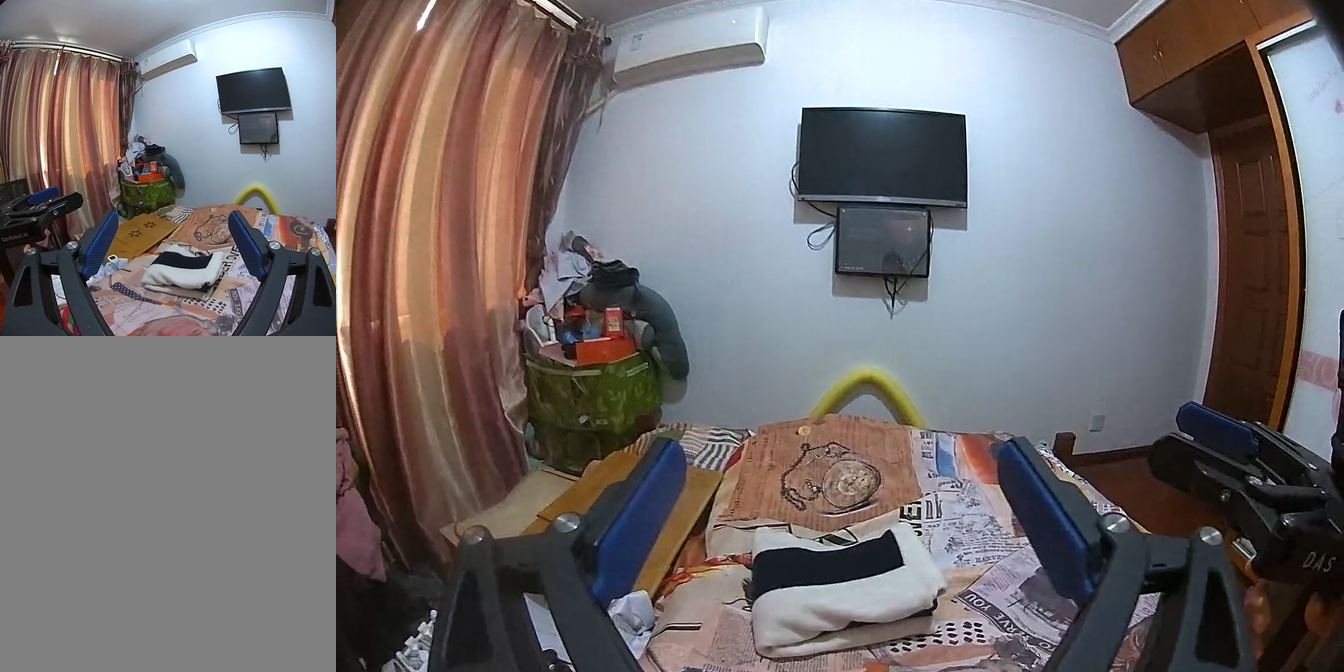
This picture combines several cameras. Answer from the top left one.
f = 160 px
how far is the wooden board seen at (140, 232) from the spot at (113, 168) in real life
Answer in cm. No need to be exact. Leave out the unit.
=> 129
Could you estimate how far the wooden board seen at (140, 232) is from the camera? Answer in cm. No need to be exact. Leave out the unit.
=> 90
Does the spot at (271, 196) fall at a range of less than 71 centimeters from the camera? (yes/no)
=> No
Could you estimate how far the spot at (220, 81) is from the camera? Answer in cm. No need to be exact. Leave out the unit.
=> 143
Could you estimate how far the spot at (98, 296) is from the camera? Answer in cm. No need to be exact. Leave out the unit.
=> 33
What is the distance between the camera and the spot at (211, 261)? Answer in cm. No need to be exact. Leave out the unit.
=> 41
